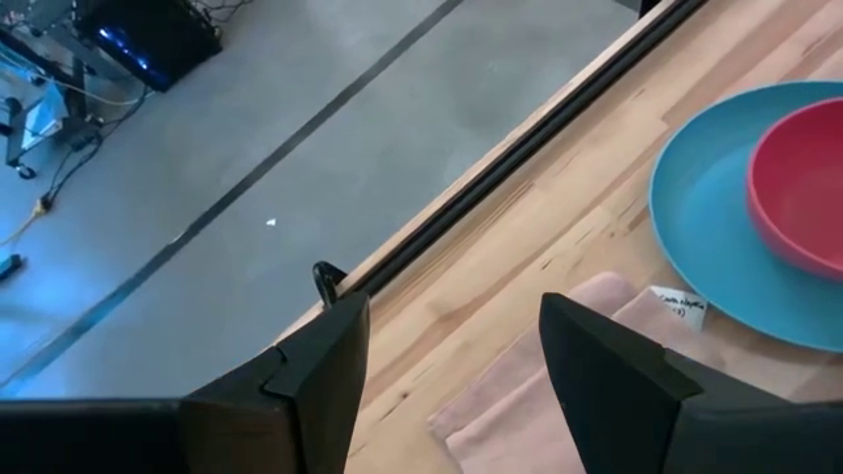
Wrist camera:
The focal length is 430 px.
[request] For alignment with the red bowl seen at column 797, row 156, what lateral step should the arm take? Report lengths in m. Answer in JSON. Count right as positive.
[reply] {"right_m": 0.309}
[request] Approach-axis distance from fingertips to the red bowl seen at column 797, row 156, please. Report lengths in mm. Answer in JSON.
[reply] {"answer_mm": 270}
